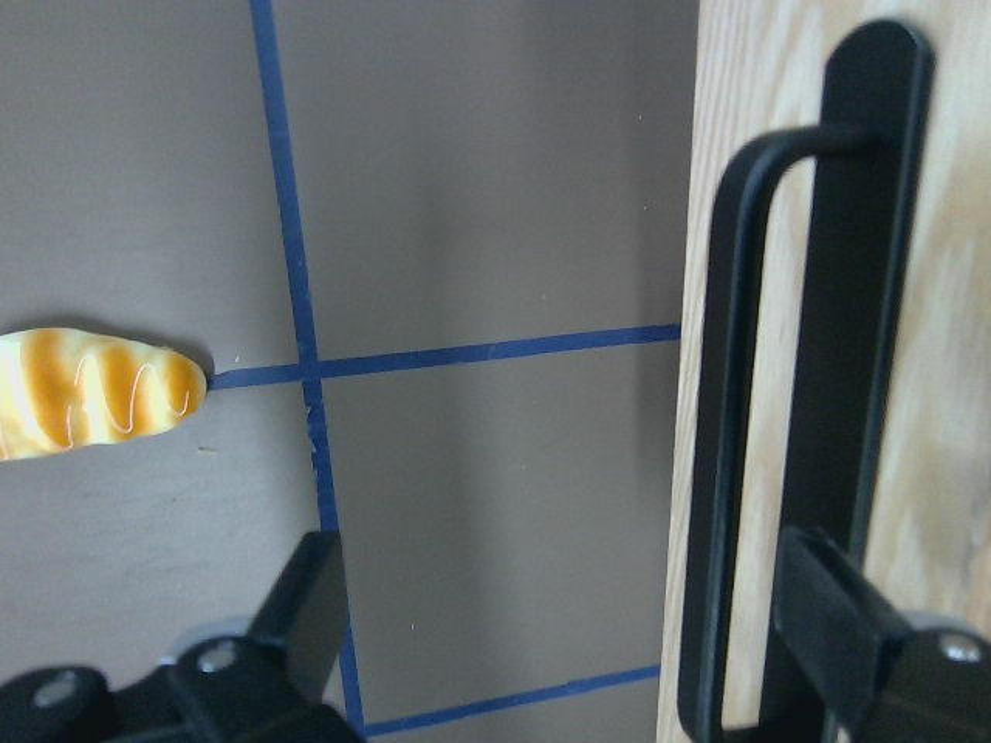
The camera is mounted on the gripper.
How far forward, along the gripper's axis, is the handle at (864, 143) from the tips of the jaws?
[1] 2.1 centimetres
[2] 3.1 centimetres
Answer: [2]
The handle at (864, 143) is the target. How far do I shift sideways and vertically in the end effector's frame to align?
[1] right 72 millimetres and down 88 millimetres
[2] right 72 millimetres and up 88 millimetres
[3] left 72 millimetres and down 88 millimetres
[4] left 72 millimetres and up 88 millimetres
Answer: [2]
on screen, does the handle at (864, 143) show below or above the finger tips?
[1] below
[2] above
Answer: [2]
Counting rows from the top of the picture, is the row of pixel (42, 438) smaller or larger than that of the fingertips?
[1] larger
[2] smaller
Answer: [2]
